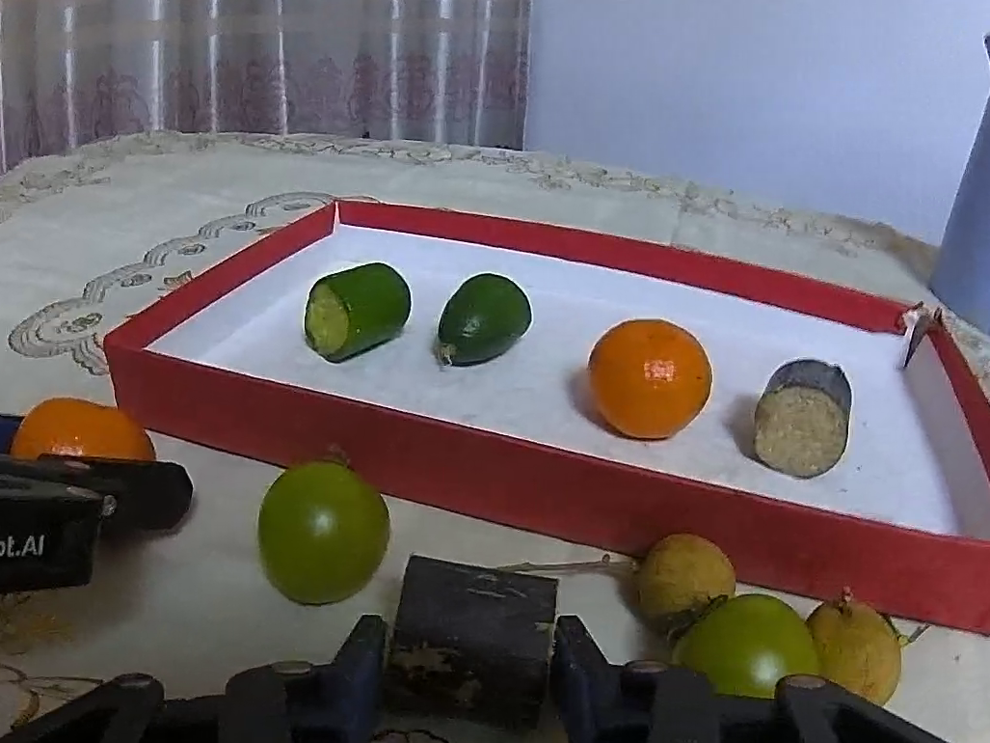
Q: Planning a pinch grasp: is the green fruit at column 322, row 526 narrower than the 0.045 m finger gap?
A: yes
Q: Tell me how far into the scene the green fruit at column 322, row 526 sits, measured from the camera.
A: 7 in
